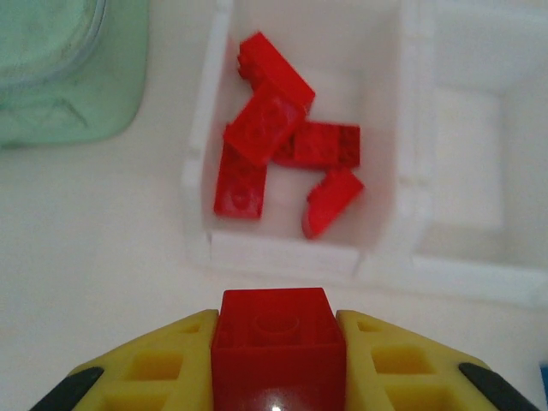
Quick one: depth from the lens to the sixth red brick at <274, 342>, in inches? 3.0 inches
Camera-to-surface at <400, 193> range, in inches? 6.9 inches
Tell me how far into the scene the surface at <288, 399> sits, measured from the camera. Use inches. 2.9 inches
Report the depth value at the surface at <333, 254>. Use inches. 7.9 inches
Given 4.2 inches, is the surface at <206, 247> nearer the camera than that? no
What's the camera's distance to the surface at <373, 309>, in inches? 9.4 inches
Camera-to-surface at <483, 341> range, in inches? 9.5 inches
